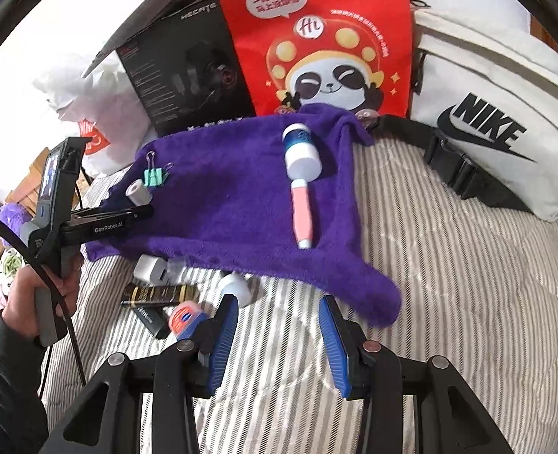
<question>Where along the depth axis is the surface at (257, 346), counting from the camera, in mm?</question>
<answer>167 mm</answer>
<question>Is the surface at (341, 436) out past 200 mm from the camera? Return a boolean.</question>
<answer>false</answer>
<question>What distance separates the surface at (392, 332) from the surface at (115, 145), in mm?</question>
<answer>511 mm</answer>
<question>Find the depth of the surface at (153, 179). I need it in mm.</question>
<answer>321 mm</answer>
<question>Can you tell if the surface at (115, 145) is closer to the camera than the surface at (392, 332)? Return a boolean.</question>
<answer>false</answer>
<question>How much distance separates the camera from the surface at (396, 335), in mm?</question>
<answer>148 mm</answer>
